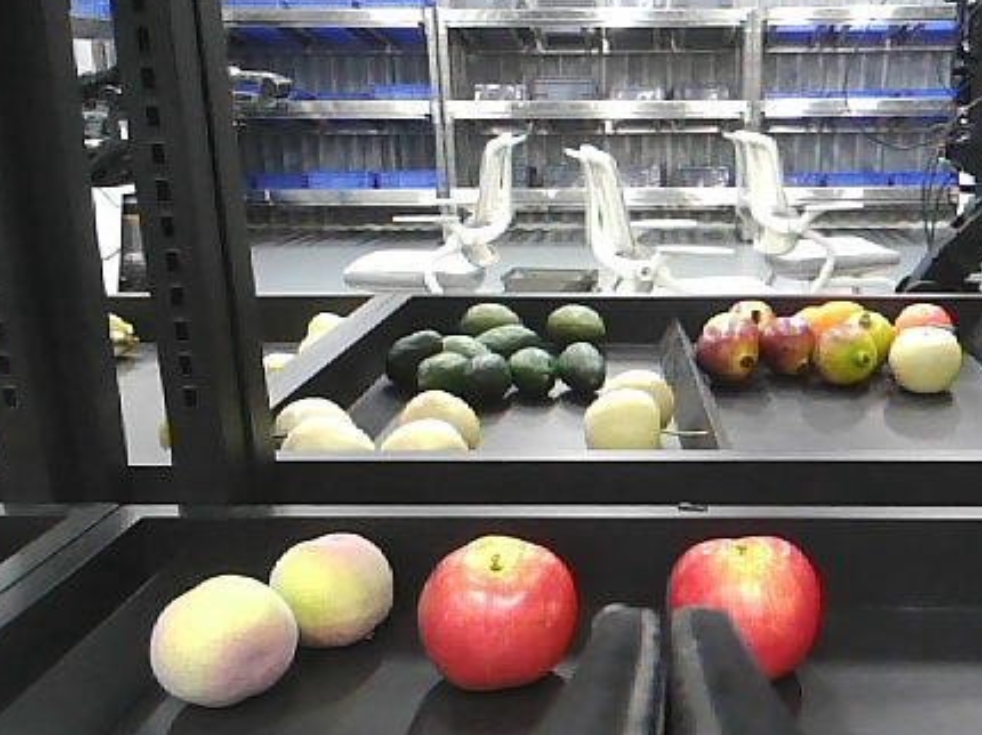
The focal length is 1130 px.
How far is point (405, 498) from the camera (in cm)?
91.7
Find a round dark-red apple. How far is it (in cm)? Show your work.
Location: (761, 580)
Edges: (690, 549), (817, 635)
Size in the image = √((817 - 690)² + (635 - 549)²) = 153 px
Actual size ≈ 9.5 cm
Distance = focal length × actual size / size in the image = 1130 × 9.5 / 153 = 70.2 cm
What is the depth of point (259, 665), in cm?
67.9
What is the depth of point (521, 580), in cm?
68.6
